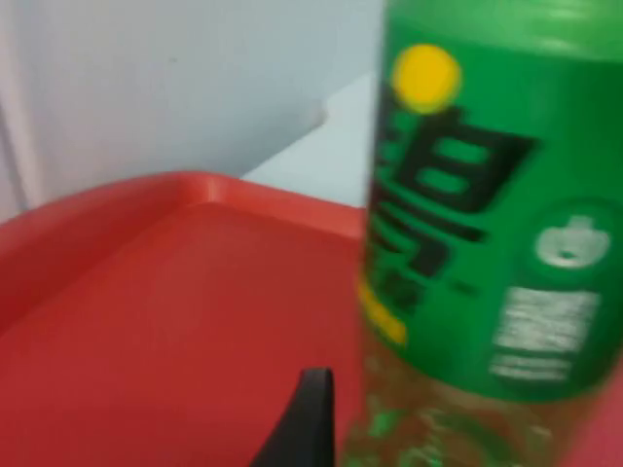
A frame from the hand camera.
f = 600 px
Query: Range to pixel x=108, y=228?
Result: Around 0.311 m.
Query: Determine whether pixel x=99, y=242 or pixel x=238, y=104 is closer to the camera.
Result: Pixel x=99, y=242.
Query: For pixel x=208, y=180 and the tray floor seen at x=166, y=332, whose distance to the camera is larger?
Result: Pixel x=208, y=180.
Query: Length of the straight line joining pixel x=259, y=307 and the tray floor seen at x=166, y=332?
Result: Around 0.043 m.
